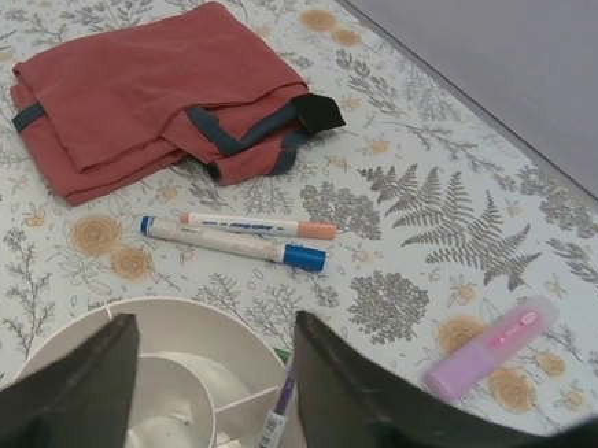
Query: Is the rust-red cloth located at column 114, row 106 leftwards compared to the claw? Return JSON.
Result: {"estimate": true}
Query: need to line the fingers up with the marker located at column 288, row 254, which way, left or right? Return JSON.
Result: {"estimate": "right"}
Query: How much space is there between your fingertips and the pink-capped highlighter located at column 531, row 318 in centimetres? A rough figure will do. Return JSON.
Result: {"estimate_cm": 31}
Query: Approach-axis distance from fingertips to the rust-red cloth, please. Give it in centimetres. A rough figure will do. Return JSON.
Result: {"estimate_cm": 32}
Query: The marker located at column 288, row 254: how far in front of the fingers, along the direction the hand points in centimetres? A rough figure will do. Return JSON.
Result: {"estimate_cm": 18}
